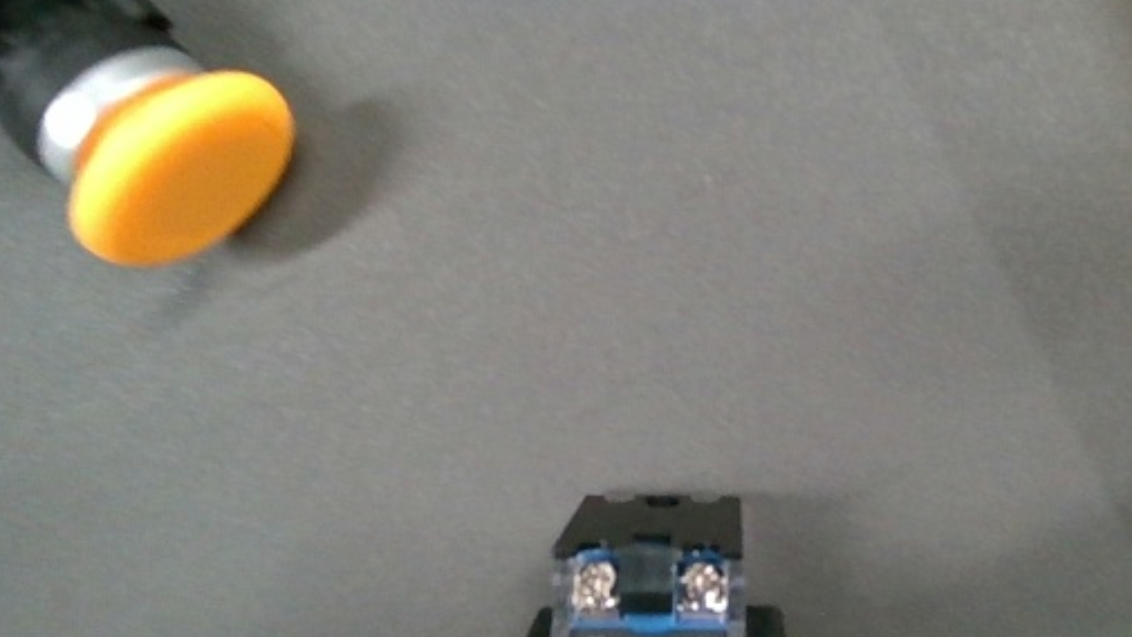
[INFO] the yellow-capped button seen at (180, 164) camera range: 13.4 cm
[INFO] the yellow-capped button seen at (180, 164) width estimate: 3.7 cm
